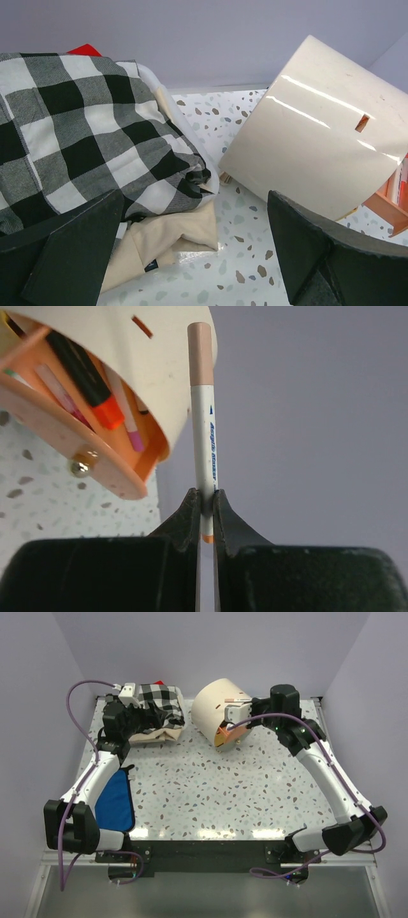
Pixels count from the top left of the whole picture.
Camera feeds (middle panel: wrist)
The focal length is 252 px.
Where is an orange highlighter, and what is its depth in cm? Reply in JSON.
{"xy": [104, 408], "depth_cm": 26.1}
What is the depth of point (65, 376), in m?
0.232
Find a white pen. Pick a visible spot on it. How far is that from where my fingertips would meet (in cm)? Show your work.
Where the fingertips would meet: at (206, 493), depth: about 14.9 cm
White pen: at (205, 401), depth: about 12.0 cm
Ahead = object depth - fingertip depth = 12.0 - 14.9 = -2.9 cm
Right of the fingertips: about -0.1 cm
Down from the fingertips: about -4.7 cm
Total distance = sqrt(ahead^2 + right^2 + down^2) = sqrt((-2.9)^2 + (-0.1)^2 + (-4.7)^2) = 5.5 cm
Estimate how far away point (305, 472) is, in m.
0.501
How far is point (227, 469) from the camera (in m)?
0.593
